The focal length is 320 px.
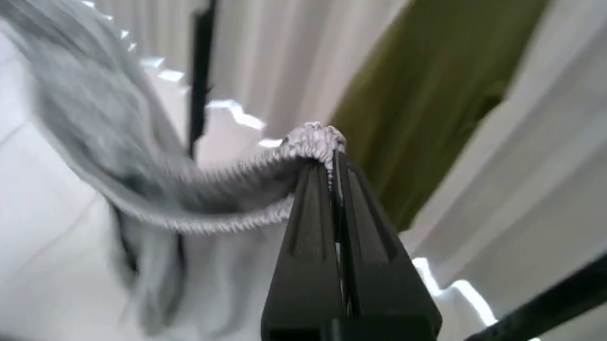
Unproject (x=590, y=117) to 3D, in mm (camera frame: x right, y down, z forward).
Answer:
(719, -133, 797)

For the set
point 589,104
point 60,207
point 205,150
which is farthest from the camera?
point 205,150

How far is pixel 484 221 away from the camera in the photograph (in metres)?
1.072

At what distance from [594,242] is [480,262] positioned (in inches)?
13.02

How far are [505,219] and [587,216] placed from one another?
0.663 feet

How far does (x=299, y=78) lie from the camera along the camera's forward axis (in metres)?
1.292

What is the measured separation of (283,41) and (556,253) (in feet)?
3.827

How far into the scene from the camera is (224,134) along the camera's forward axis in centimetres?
152.3

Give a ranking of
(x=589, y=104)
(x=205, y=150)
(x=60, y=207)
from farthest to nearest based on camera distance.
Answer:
(x=205, y=150) → (x=60, y=207) → (x=589, y=104)

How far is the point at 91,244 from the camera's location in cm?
98.2

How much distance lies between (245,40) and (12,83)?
3.417ft

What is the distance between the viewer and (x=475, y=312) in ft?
3.949

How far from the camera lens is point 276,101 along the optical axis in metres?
1.382

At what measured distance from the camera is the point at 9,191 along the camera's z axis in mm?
1030

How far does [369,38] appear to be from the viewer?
3.453 feet

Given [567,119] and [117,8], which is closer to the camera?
[567,119]

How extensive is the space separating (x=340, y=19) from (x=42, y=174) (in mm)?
1165

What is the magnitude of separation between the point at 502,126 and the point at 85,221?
1.317 m

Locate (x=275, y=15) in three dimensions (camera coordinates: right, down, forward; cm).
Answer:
(-10.5, -58.5, 121.0)

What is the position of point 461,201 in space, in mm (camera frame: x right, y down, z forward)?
(538, 106, 1090)

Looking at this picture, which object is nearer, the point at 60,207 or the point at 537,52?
the point at 537,52

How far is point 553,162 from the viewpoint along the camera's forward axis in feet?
2.902

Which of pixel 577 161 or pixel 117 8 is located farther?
pixel 117 8
